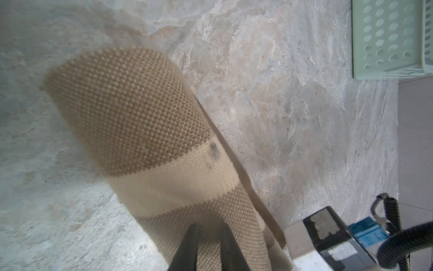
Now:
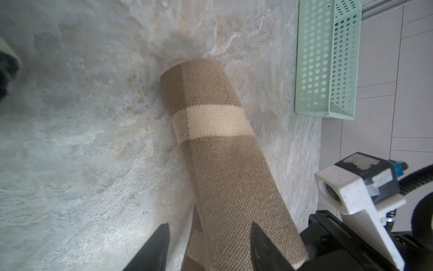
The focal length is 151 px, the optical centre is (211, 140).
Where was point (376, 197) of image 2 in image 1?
moved
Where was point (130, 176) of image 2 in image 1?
[117, 201]
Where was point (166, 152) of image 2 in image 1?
hidden
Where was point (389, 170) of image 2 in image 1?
moved
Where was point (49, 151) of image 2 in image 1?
out of view
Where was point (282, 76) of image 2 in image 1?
[330, 29]
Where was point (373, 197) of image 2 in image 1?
moved
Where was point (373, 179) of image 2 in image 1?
moved
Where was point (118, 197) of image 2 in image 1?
[104, 230]
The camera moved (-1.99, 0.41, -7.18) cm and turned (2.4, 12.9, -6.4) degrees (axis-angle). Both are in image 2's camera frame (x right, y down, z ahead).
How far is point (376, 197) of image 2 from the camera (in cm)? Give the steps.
Match in image 1: it moved, so can't triangulate
Estimated depth ≈ 13.2 cm
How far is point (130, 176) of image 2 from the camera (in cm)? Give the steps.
Match in image 1: (117, 201)
Lens distortion: small
Corrected for the turn = (117, 201) rotated by (-2.4, -12.9, 6.4) degrees = (50, 206)
Disparity in x = 50 - 130 = -80 px
Pixels from centre = 50 - 211 = -161 px
Depth = (focal length · move right - pixels from centre · move ahead) / disparity = (151 · (-1.99) - (-161) · (-7.18)) / (-80) = (-300.49 - 1155.98) / (-80) = -1456.47 / (-80) = 18.2 cm
